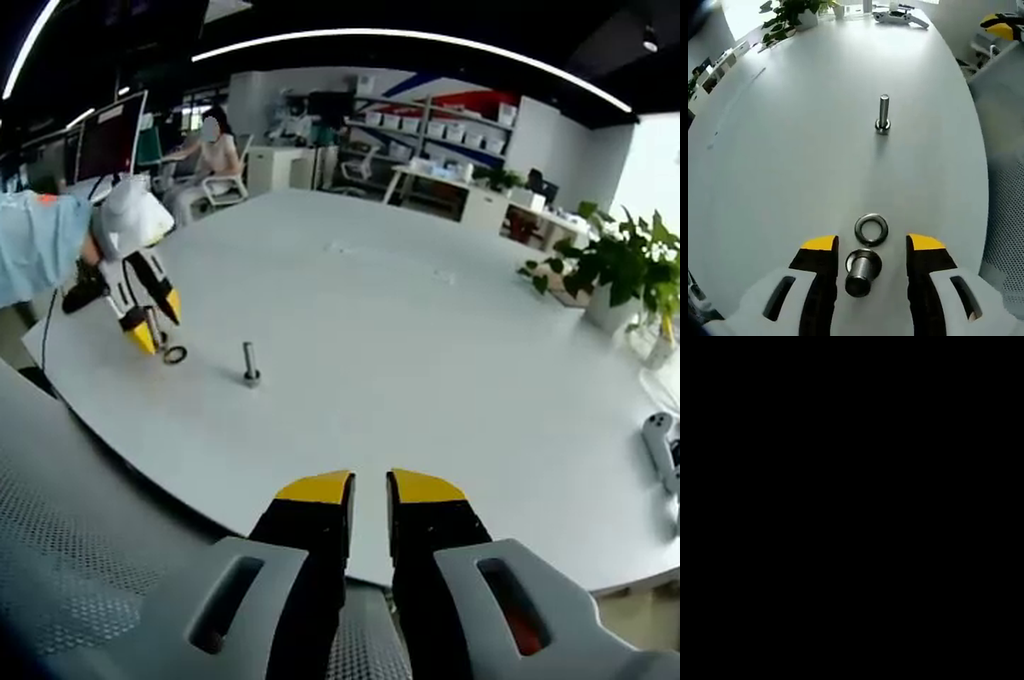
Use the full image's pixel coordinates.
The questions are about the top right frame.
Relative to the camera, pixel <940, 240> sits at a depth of 0.134 m.
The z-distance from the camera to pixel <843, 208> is 0.161 m.
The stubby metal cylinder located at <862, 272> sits 0.092 m from the camera.
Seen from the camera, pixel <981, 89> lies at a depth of 0.189 m.
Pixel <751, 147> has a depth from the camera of 0.213 m.
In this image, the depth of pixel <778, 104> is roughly 0.240 m.
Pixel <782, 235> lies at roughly 0.157 m from the camera.
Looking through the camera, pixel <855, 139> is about 0.190 m away.
